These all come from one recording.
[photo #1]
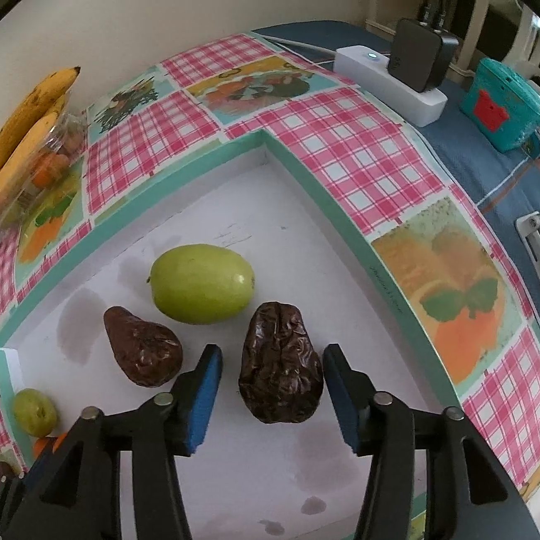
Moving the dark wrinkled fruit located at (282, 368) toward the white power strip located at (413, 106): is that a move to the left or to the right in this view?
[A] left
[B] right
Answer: [B] right
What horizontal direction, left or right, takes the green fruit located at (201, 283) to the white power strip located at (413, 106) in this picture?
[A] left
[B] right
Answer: [B] right
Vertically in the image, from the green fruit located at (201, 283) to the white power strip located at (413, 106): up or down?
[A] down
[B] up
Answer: [B] up
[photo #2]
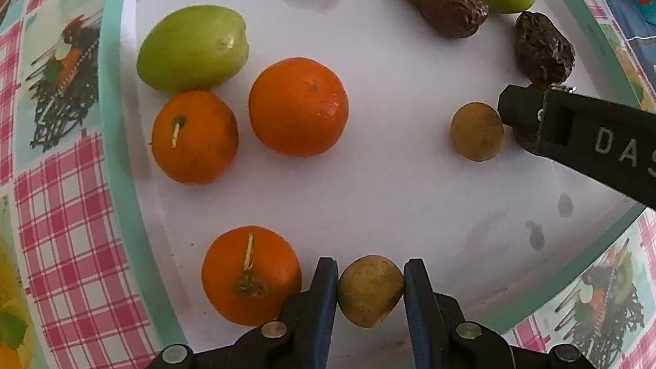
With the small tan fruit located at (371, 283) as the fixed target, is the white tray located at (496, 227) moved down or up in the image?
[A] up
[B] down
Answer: [B] down
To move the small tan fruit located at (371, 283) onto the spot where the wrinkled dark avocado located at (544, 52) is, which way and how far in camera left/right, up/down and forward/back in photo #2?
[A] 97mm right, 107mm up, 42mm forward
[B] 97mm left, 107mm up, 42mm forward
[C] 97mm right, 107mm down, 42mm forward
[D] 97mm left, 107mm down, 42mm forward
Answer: [A] 97mm right, 107mm up, 42mm forward
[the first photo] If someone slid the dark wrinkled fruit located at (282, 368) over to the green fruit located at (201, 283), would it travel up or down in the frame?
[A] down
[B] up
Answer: [B] up
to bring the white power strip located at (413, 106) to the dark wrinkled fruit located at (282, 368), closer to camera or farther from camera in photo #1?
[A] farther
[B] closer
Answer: [B] closer
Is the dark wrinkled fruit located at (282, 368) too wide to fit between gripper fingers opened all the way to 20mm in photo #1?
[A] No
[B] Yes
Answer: [B] Yes
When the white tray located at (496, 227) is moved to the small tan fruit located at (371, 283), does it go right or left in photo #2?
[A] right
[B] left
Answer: [B] left
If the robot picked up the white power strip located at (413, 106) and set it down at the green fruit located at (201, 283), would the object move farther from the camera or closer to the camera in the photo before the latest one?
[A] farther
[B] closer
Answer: [B] closer
